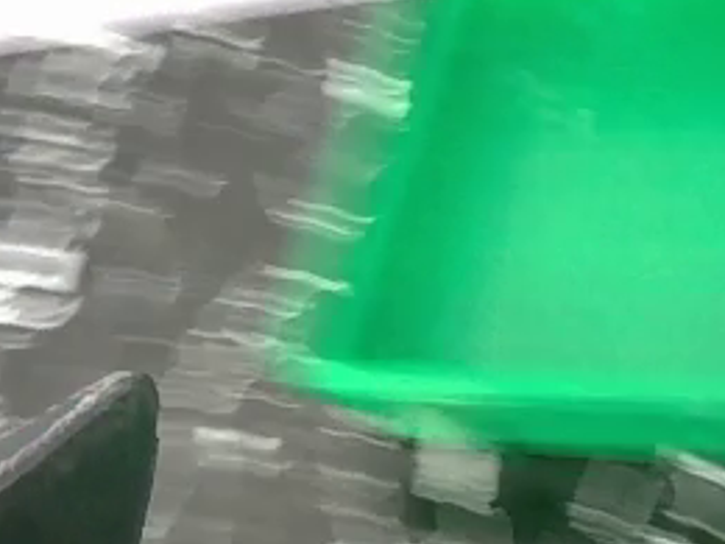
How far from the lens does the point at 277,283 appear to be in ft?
1.673

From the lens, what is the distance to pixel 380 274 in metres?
0.417

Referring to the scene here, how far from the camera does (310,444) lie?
0.448m

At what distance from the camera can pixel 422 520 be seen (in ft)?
1.348

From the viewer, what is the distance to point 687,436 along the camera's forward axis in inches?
14.29

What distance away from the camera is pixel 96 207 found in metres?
0.583

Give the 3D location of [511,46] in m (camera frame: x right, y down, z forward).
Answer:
(0.071, -0.107, 0.514)

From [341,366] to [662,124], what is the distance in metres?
0.205

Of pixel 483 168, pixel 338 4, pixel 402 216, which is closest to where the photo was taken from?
pixel 402 216

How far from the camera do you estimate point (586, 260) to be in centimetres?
45.7

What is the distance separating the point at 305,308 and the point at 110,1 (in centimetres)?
27.1

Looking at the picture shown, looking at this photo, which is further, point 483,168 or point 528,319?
point 483,168

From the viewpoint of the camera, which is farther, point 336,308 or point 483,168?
point 483,168

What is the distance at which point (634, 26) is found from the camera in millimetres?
495

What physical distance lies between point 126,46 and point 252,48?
88mm

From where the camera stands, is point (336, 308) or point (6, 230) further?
point (6, 230)

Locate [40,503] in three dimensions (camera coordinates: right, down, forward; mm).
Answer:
(-32, 23, 115)

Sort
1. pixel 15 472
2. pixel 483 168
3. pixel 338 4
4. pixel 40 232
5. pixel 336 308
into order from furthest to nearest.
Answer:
pixel 338 4 → pixel 40 232 → pixel 483 168 → pixel 336 308 → pixel 15 472

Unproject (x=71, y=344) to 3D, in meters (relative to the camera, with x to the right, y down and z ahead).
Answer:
(-0.135, 0.034, 0.527)

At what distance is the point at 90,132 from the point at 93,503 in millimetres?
519

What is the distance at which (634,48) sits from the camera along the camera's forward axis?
0.503 m

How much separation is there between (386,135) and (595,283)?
0.106m

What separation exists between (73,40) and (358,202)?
0.333 metres
